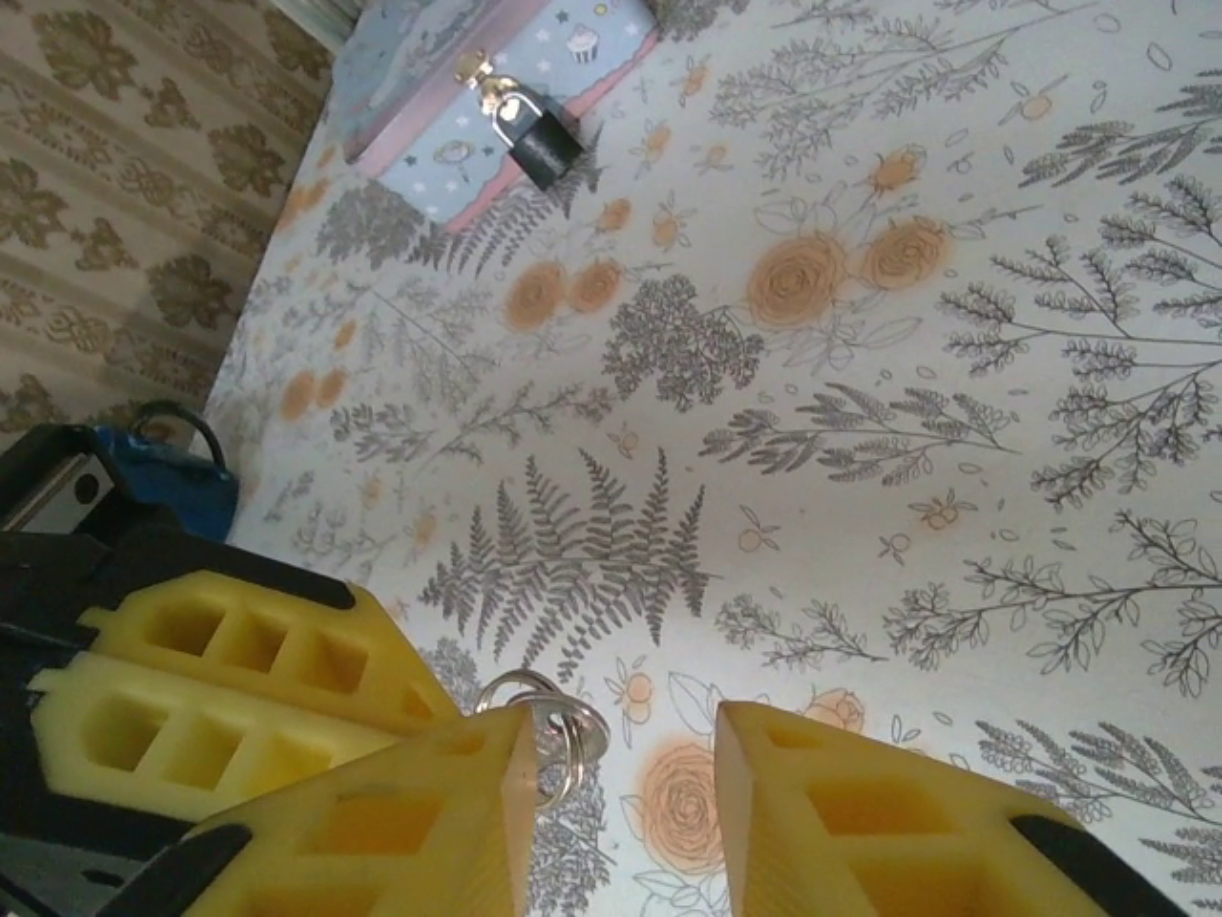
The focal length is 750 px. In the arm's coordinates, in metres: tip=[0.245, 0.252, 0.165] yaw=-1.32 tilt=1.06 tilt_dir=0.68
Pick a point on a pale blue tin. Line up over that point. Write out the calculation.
Pale blue tin: at (430, 86)
Going straight down, the gripper lands at: (957, 790)
Error right in the image ≈ -0.162 m
Error up in the image ≈ 0.335 m
Image right, in the arm's axes = (cos(yaw), sin(yaw)) = (cos(-1.32), sin(-1.32)) = (0.248, -0.969)
Image up, in the arm's axes = (-sin(yaw), cos(yaw)) = (0.969, 0.248)
Move = error right × image right + error up × image up = -0.162 × (0.248, -0.969) + 0.335 × (0.969, 0.248) = (0.284, 0.240) m
Target = tip + move = (0.245, 0.252) + (0.284, 0.240) = (0.529, 0.492) m
Length of the move = √(0.284² + 0.240²) = 0.372 m
Lined up before the move (within 0.02 m)? 0.372 ≥ 0.02, so no
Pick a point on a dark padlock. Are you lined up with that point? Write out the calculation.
Dark padlock: at (539, 140)
Going straight down, the gripper lands at: (957, 790)
Error right in the image ≈ -0.132 m
Error up in the image ≈ 0.320 m
Image right, in the arm's axes = (cos(yaw), sin(yaw)) = (cos(-1.32), sin(-1.32)) = (0.248, -0.969)
Image up, in the arm's axes = (-sin(yaw), cos(yaw)) = (0.969, 0.248)
Move = error right × image right + error up × image up = -0.132 × (0.248, -0.969) + 0.320 × (0.969, 0.248) = (0.277, 0.207) m
Target = tip + move = (0.245, 0.252) + (0.277, 0.207) = (0.522, 0.459) m
Length of the move = √(0.277² + 0.207²) = 0.346 m
Lined up (within 0.02 m)? 0.346 ≥ 0.02, so no
